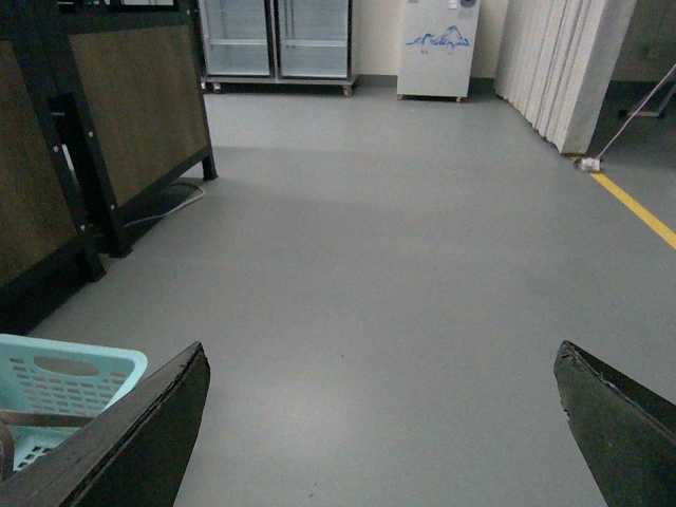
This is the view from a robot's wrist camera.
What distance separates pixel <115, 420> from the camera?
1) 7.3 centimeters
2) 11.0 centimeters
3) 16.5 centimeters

1) 7.3 centimeters

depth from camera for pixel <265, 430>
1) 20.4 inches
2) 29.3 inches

2) 29.3 inches

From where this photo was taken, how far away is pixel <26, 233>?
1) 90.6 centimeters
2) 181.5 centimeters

1) 90.6 centimeters

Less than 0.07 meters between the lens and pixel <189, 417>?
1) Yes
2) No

2) No

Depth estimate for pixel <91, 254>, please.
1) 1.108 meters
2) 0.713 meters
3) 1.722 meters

1) 1.108 meters

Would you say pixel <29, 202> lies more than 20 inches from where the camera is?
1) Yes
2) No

1) Yes

